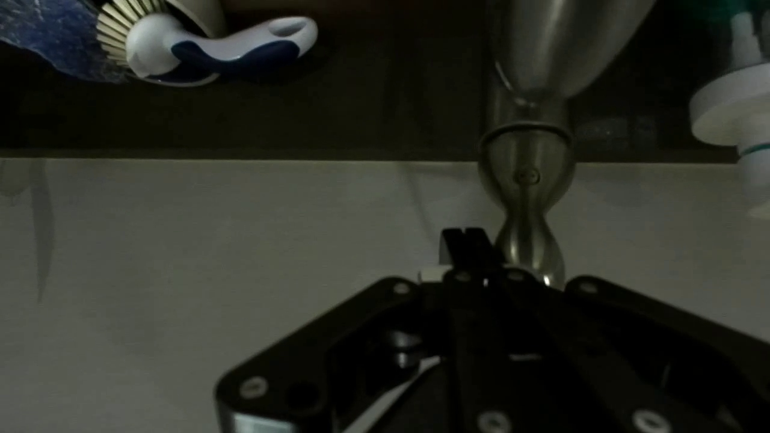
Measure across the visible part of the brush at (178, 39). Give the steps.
True size ≈ 15.7 cm
Edges: (97, 39), (316, 39)
Size in pixels = 316 − 97 = 219 px
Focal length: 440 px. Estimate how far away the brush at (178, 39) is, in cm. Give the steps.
Distance = focal length × true size / size in pixels = 440 × 15.7 / 219 = 31.5 cm
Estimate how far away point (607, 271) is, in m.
0.312
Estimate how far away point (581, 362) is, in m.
0.086
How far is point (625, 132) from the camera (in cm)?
32.1
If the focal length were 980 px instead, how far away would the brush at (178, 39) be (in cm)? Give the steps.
Distance = focal length × true size / size in pixels = 980 × 15.7 / 219 = 70.3 cm
